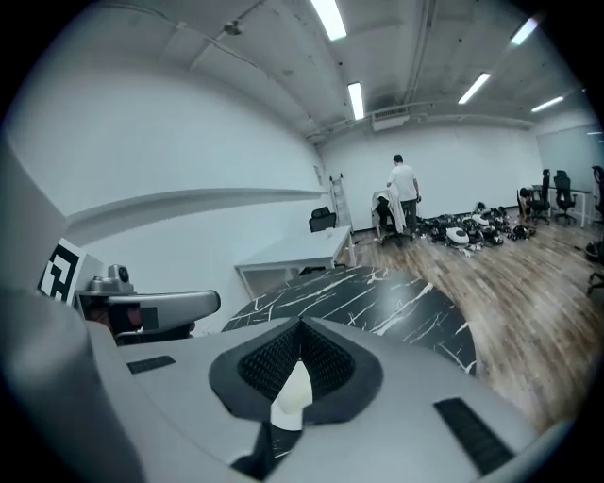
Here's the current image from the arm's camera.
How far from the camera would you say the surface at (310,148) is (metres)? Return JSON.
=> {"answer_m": 3.39}
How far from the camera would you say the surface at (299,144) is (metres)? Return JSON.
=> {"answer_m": 2.79}
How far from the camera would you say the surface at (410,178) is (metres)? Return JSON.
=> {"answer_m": 2.25}
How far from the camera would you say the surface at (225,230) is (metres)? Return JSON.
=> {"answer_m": 1.27}
